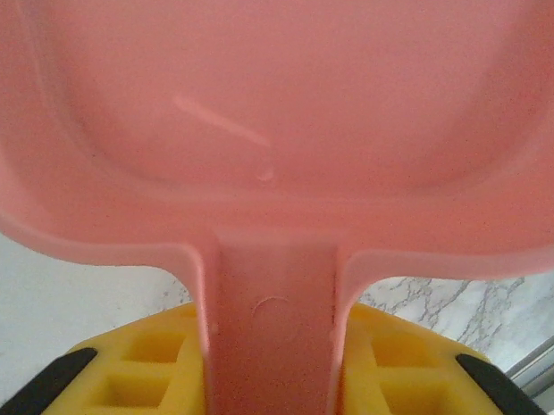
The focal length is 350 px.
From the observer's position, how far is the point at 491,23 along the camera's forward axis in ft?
0.281

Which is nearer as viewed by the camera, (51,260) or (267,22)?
(267,22)

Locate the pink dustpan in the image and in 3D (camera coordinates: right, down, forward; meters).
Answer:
(274, 110), at (-0.001, -0.026, 0.093)

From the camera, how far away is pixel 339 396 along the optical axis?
6.2cm

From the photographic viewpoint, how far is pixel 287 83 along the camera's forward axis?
0.091 m

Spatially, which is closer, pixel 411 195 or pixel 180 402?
pixel 180 402

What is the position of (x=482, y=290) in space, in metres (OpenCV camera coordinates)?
(0.081, 0.033, 0.137)

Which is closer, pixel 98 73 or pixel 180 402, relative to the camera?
pixel 180 402

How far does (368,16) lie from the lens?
86mm

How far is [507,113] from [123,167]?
0.103m

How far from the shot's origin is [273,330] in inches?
2.65

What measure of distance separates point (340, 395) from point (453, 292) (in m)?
0.095

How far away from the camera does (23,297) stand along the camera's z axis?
0.502 ft

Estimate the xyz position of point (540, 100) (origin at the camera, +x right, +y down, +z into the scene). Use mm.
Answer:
(66, -27, 87)

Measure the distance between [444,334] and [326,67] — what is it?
0.121m

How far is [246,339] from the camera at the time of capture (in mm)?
68

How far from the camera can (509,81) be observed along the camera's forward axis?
3.49 inches

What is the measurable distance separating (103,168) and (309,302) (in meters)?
0.068
